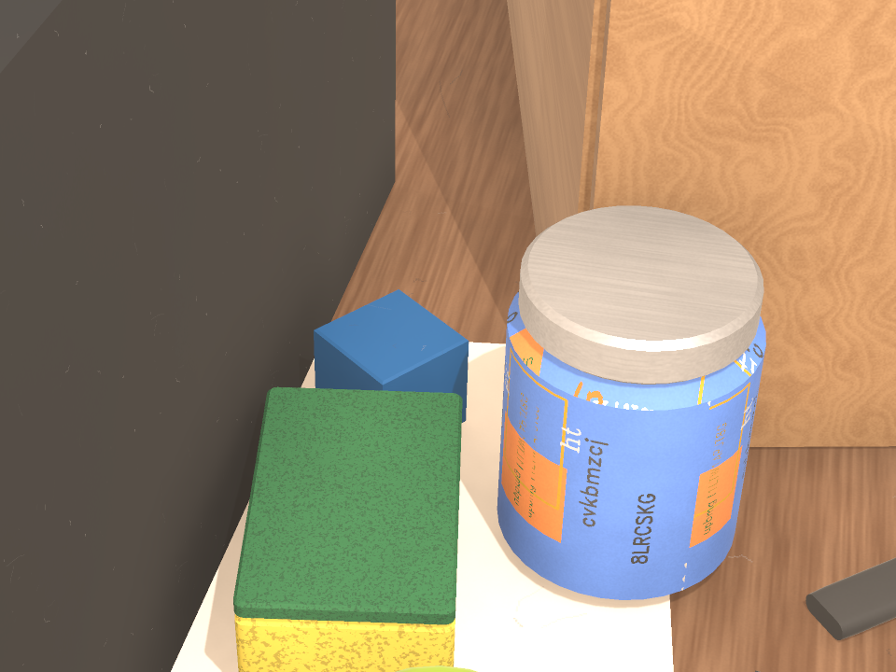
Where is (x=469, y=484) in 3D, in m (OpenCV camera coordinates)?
(0.007, 0.047, 0.578)

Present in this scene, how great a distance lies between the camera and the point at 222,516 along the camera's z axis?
54.2cm

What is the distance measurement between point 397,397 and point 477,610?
70mm

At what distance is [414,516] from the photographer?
51.3 centimetres

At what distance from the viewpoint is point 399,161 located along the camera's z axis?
73.0 centimetres

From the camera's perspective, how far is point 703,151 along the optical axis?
52.3 cm

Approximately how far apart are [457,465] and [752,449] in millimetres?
118

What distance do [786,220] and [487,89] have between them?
0.857 ft

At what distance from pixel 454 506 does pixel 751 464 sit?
0.402 feet

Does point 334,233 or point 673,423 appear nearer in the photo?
point 673,423

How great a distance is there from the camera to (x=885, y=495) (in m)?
0.58

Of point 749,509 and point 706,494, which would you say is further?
point 749,509

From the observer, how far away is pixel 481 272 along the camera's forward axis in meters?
0.67

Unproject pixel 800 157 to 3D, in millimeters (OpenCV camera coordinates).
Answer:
(102, -52, 526)

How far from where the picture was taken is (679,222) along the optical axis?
521 mm

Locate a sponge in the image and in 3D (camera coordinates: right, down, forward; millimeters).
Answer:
(351, 533), at (-27, 55, 507)

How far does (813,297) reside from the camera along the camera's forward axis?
1.829 feet
